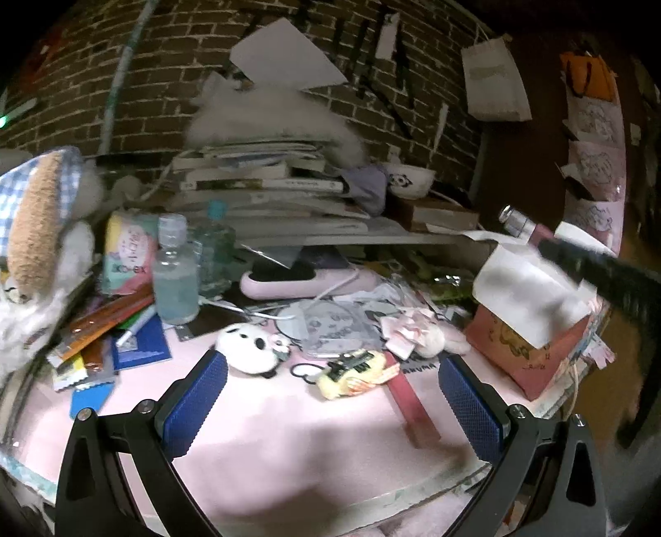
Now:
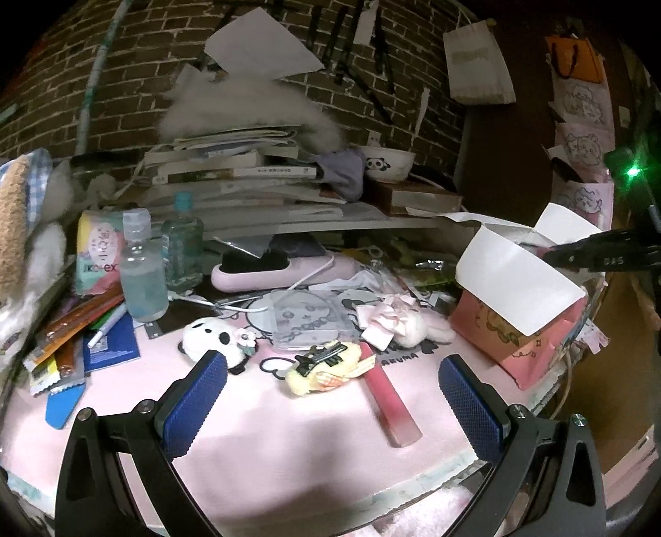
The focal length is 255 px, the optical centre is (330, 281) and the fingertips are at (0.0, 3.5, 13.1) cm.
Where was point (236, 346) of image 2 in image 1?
[271, 352]
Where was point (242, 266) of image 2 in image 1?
[271, 275]
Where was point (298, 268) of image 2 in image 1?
[324, 279]
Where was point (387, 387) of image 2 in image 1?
[409, 393]
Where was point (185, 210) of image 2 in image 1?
[218, 218]
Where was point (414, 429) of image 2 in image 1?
[433, 432]
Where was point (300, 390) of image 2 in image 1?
[331, 394]
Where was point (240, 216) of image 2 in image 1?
[269, 226]
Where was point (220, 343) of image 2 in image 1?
[256, 347]
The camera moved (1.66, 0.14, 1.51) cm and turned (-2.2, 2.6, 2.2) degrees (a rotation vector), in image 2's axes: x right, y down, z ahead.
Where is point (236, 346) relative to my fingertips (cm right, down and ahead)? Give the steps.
In image 1: (271, 352)
Lens distortion: too large to triangulate
Depth ≈ 17.4 cm
Right of the camera ≈ -6.9 cm
Down from the camera ≈ 4.8 cm
Offset = (right, down, depth) − fingertips = (-6.9, 4.8, 17.4) − (0.0, 3.5, 13.1) = (-6.9, 1.3, 4.3) cm
Between the fingers? no
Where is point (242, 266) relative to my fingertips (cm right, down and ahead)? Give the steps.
In image 1: (271, 275)
Lens distortion: too large to triangulate
Depth ≈ 27.7 cm
Right of the camera ≈ -9.9 cm
Down from the camera ≈ -1.7 cm
Offset = (right, down, depth) − fingertips = (-9.9, -1.7, 27.7) − (0.0, 3.5, 13.1) = (-9.9, -5.2, 14.6) cm
Between the fingers? no
